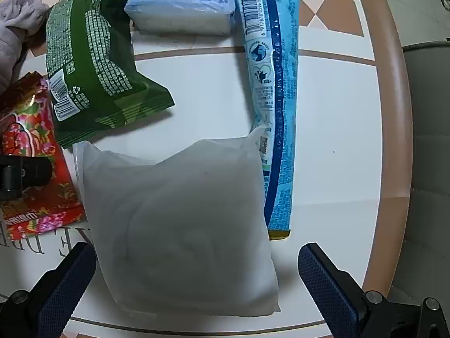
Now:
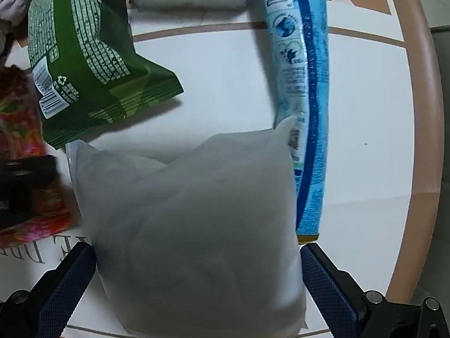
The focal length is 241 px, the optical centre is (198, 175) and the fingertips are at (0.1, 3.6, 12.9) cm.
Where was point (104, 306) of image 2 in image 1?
[97, 293]
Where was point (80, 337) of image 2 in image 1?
[72, 327]
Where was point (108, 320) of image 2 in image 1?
[99, 308]
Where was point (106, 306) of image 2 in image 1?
[99, 293]
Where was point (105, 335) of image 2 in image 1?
[95, 324]
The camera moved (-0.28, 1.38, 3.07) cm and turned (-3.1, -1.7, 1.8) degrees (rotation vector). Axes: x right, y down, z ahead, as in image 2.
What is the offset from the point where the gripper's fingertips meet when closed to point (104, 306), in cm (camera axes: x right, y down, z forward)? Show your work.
In image 1: (97, 293)
Lens distortion: too large to triangulate
Estimated depth ~ 12.5 cm
Right of the camera ~ -5.8 cm
Down from the camera ~ 8.1 cm
From the fingertips = (right, down, depth) - fingertips = (-5.8, 8.1, 12.5) - (0.1, 3.6, 12.9) = (-5.9, 4.5, -0.4) cm
Is that point where the fingertips would close? no
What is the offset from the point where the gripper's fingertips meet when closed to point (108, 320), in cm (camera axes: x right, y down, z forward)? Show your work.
In image 1: (99, 308)
Lens distortion: too large to triangulate
Estimated depth ~ 12.7 cm
Right of the camera ~ -5.8 cm
Down from the camera ~ 9.3 cm
From the fingertips = (right, down, depth) - fingertips = (-5.8, 9.3, 12.7) - (0.1, 3.6, 12.9) = (-5.9, 5.7, -0.2) cm
Is that point where the fingertips would close? no
